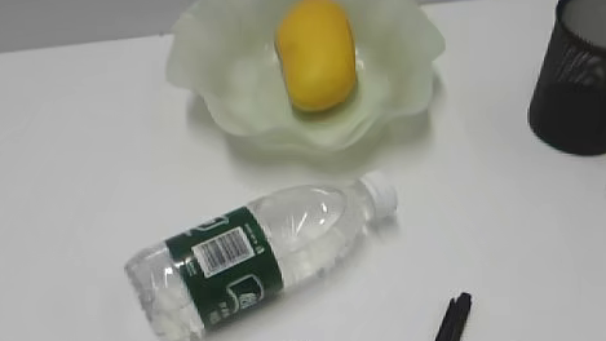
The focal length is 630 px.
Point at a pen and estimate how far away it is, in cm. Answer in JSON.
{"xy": [450, 333], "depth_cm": 38.7}
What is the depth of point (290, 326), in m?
0.401
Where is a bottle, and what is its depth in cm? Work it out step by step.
Location: (208, 273)
Opposite edges: (143, 310), (396, 195)
Size in the image = sqrt((396 - 143)^2 + (310 - 195)^2) = 278 px
Real size: about 17.4 cm
Depth = focal length * real size / size in the image = 630 * 17.4 / 278 = 39.4 cm
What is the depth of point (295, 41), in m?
0.501
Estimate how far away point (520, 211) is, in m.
0.454
